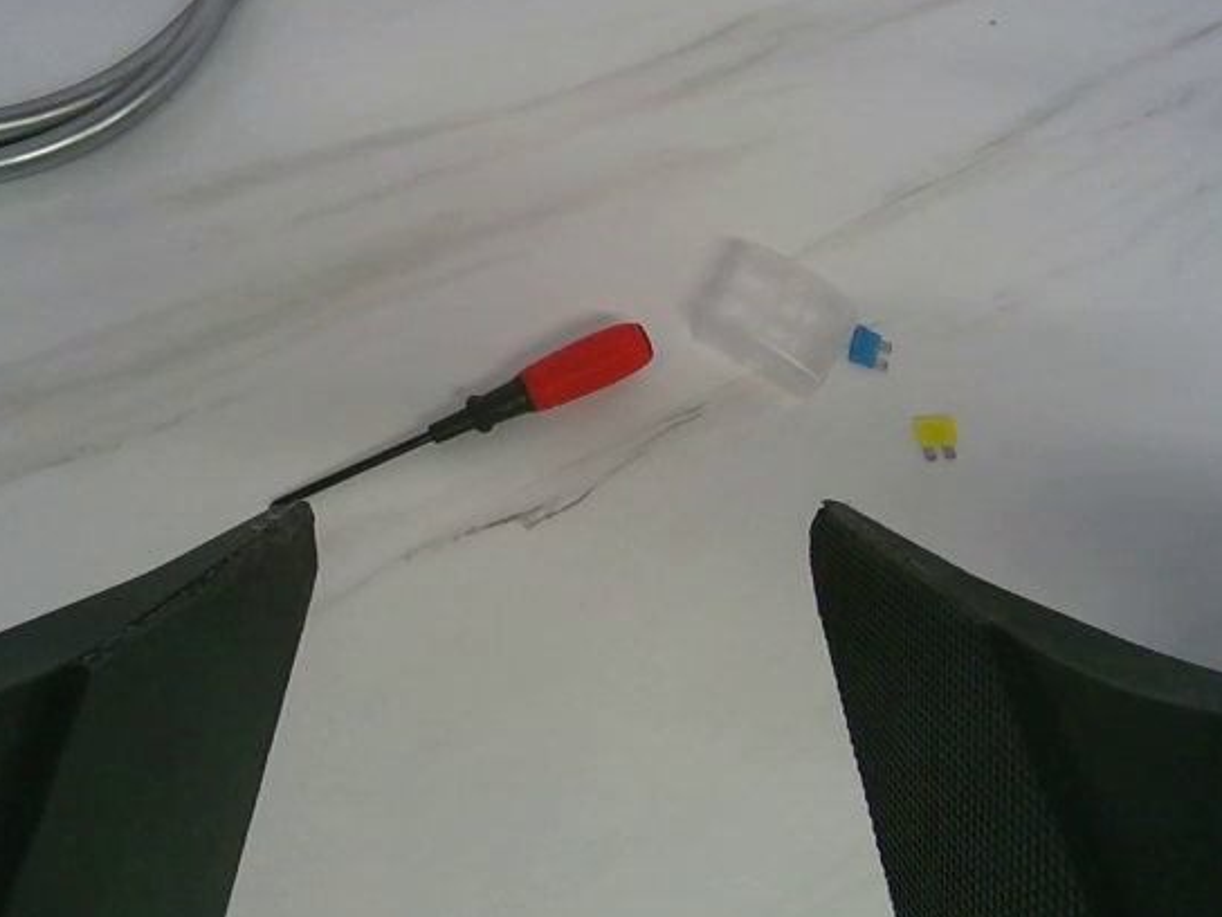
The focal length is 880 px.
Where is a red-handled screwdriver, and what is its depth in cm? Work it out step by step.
Location: (614, 353)
Edges: (275, 499), (647, 340)
Size in pixels = sqrt((647 - 275)**2 + (499 - 340)**2) = 405 px
Real size ~ 16.3 cm
Distance from the camera = focal length * real size / size in pixels = 880 * 16.3 / 405 = 35.4 cm
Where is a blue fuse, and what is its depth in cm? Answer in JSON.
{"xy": [868, 349], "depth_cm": 41.0}
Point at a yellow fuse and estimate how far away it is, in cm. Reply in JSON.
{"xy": [933, 432], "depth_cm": 40.1}
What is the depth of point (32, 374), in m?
0.346
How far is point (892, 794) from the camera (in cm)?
10.8
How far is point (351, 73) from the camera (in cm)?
41.9
